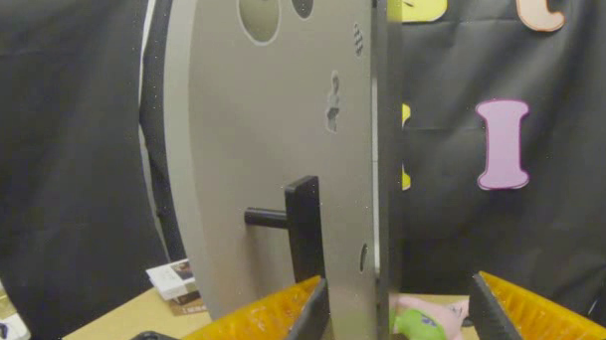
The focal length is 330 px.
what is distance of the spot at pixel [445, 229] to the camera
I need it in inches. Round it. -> 39
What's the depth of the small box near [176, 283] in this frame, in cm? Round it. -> 87
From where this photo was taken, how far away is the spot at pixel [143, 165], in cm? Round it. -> 135
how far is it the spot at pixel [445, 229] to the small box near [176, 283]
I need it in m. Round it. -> 0.88
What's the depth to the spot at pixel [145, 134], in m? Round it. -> 1.36
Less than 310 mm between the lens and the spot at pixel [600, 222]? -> no
